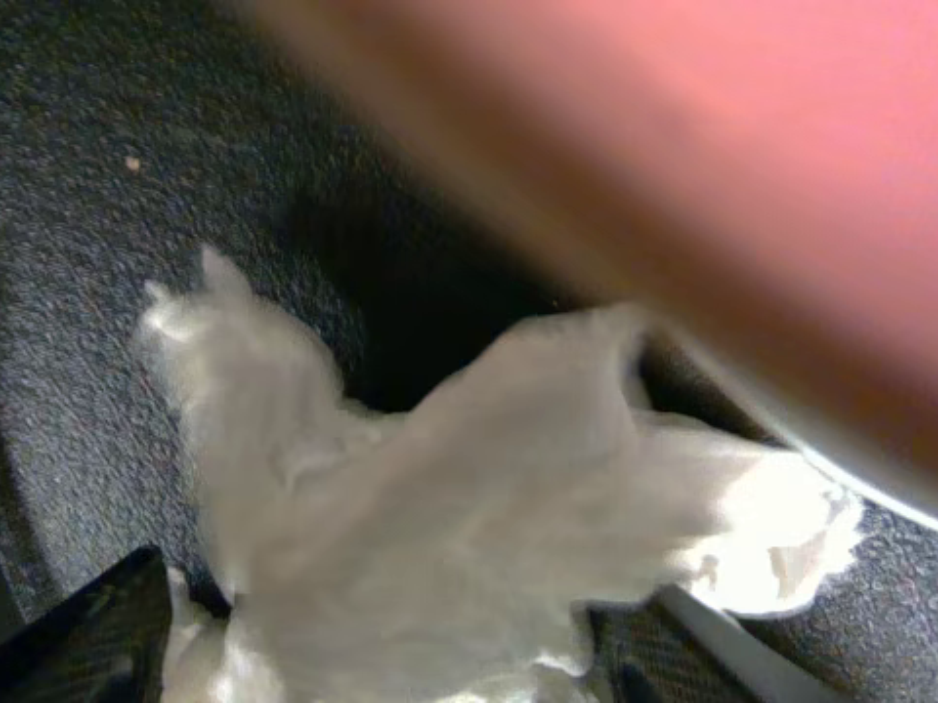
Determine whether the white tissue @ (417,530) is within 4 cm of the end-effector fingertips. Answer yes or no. yes
